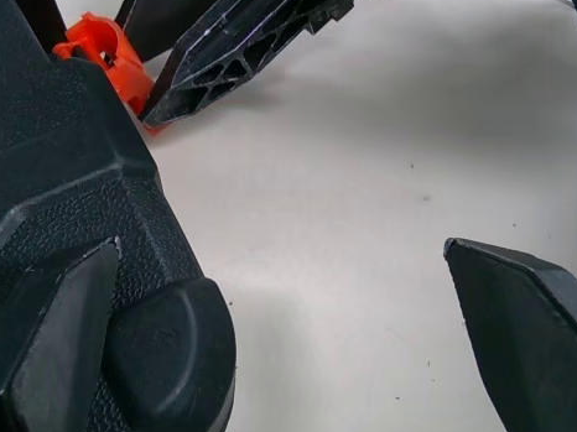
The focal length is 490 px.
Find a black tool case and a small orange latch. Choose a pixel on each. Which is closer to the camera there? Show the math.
Black tool case: pixel (1, 164), depth ~ 11.1 cm
Small orange latch: pixel (98, 36), depth ~ 16.2 cm
Compare the depths: 11.1 < 16.2
Closer to the camera: black tool case
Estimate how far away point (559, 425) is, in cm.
6.9
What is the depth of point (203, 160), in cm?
17.4
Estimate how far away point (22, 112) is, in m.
0.119
